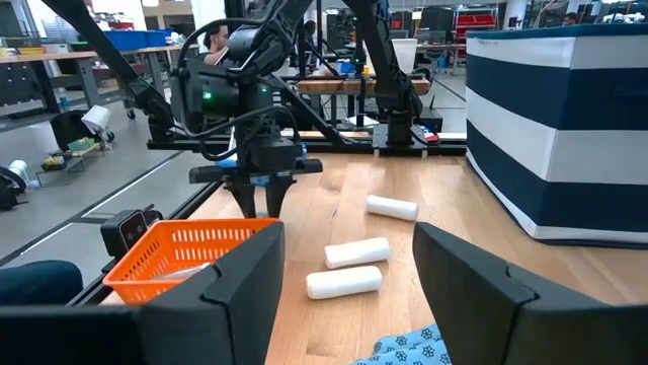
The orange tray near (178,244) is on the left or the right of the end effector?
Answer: Confirmed: left.
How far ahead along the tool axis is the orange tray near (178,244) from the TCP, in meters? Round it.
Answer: Approx. 0.24 meters.
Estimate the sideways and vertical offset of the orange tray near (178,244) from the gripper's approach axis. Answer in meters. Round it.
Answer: It's 0.18 meters to the left and 0.15 meters down in the gripper's frame.
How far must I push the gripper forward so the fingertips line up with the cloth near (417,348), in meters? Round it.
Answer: Something like 0.09 meters.
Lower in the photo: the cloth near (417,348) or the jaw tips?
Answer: The cloth near (417,348) is lower in the photo.
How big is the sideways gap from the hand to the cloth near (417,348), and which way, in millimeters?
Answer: Close to 61 millimeters to the right.
